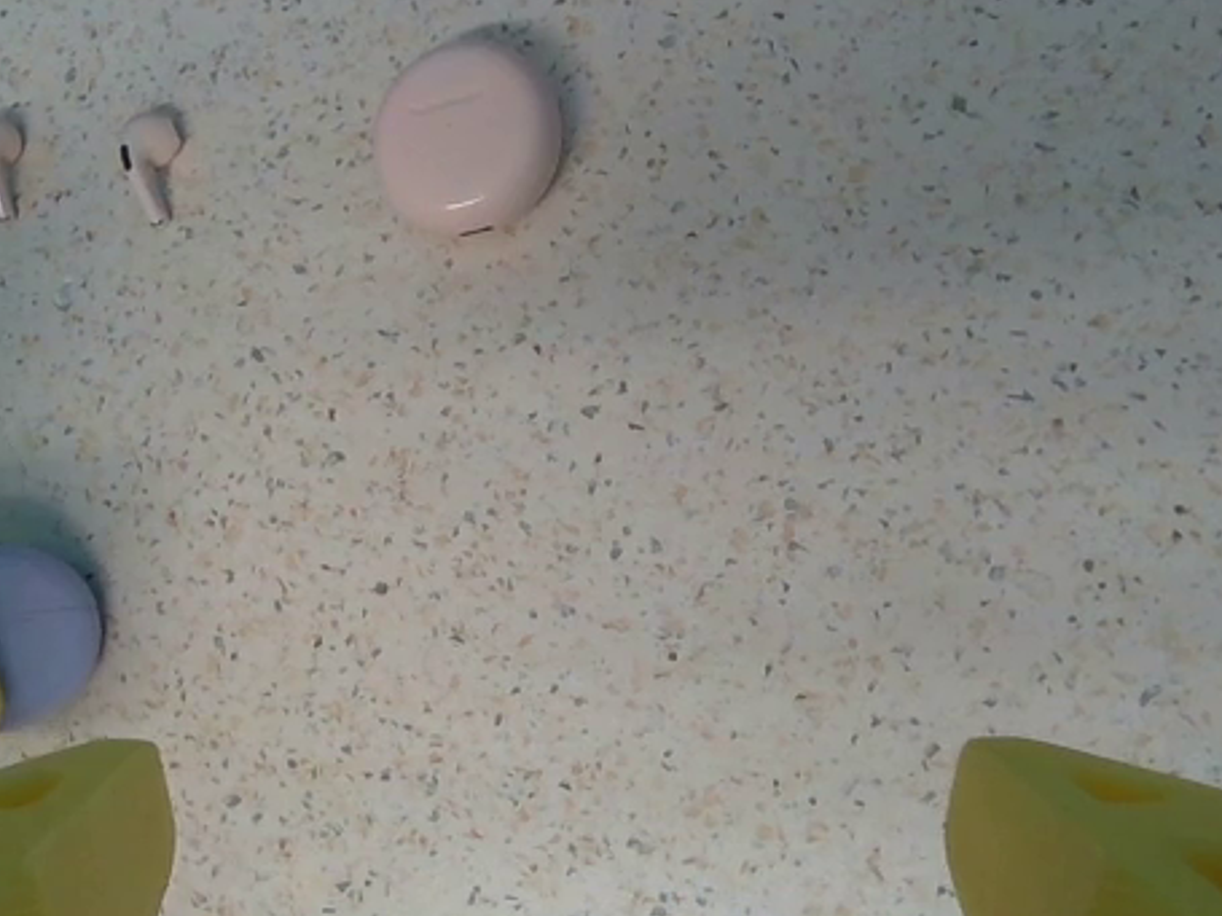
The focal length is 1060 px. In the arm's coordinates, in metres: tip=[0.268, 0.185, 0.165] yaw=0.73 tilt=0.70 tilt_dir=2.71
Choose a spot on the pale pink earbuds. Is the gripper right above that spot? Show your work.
Pale pink earbuds: pixel (151, 162)
Going straight down, the gripper lands at: (775, 666)
Gap right in the picture ≈ -0.169 m
Gap up in the picture ≈ 0.142 m
Picture right, in the arm's axes = (cos(yaw), sin(yaw)) = (cos(0.73), sin(0.73)) = (0.745, 0.667)
Picture up, in the arm's axes = (-sin(yaw), cos(yaw)) = (-0.667, 0.745)
Move = gap right × picture right + gap up × picture up = -0.169 × (0.745, 0.667) + 0.142 × (-0.667, 0.745) = (-0.221, -0.007) m
Goal = tip + move = (0.268, 0.185) + (-0.221, -0.007) = (0.047, 0.178) m
Distance to move = √((-0.221)² + (-0.007)²) = 0.221 m
Lined up (within 0.02 m)? 0.221 ≥ 0.02, so no
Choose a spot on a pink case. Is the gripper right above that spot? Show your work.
Pink case: pixel (468, 135)
Going straight down, the gripper lands at: (775, 666)
Gap right in the picture ≈ -0.064 m
Gap up in the picture ≈ 0.127 m
Picture right, in the arm's axes = (cos(yaw), sin(yaw)) = (cos(0.73), sin(0.73)) = (0.745, 0.667)
Picture up, in the arm's axes = (-sin(yaw), cos(yaw)) = (-0.667, 0.745)
Move = gap right × picture right + gap up × picture up = -0.064 × (0.745, 0.667) + 0.127 × (-0.667, 0.745) = (-0.132, 0.052) m
Goal = tip + move = (0.268, 0.185) + (-0.132, 0.052) = (0.136, 0.237) m
Distance to move = √((-0.132)² + 0.052²) = 0.142 m
Lined up (within 0.02 m)? 0.142 ≥ 0.02, so no
